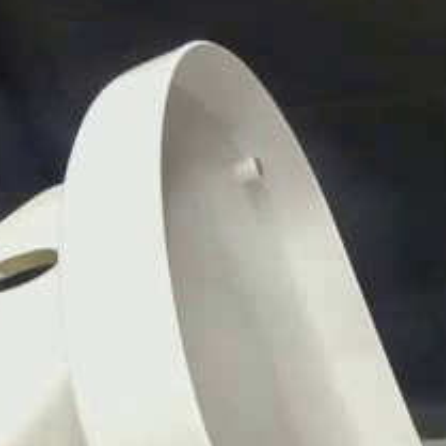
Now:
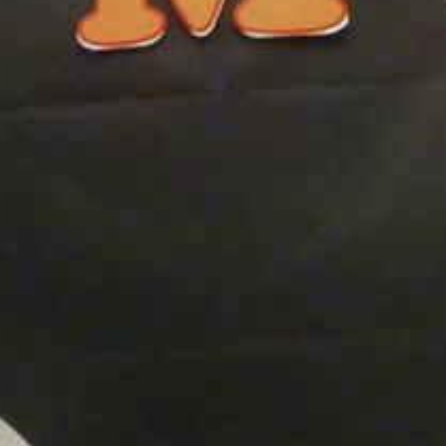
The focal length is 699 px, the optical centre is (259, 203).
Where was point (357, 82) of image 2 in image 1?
out of view
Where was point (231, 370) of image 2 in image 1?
[434, 128]
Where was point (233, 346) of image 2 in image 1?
[435, 101]
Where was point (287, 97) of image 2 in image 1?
out of view
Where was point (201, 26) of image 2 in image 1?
out of view
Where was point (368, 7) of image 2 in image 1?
out of view
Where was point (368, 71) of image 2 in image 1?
out of view
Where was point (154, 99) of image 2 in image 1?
out of view
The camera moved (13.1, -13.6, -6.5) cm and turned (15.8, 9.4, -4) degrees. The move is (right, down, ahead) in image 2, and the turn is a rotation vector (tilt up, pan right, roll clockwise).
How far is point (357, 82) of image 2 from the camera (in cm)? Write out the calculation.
In image 1: out of view, so can't triangulate
Depth ≈ 102.0 cm
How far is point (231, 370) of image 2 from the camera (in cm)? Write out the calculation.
In image 1: (434, 128)
Lens distortion: too large to triangulate
Depth ≈ 107.1 cm
